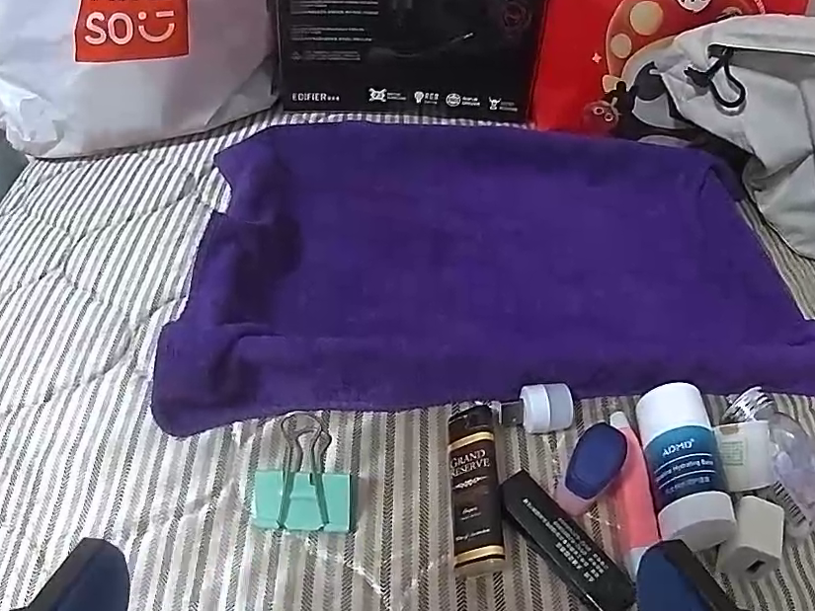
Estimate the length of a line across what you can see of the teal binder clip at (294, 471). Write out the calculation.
Real size ~ 3.9 cm
Edge pixels: (257, 471), (346, 473)
Size in the image = sqrt((346 - 257)**2 + (473 - 471)**2) = 89 px
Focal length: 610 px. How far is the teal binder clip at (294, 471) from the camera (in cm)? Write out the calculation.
Depth = focal length * real size / size in the image = 610 * 3.9 / 89 = 26.7 cm
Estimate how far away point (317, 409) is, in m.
0.30
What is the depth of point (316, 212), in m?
0.39
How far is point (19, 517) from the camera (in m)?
0.25
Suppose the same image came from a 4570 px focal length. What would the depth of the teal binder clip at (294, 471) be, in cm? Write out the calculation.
Depth = focal length * real size / size in the image = 4570 * 3.9 / 89 = 200.3 cm
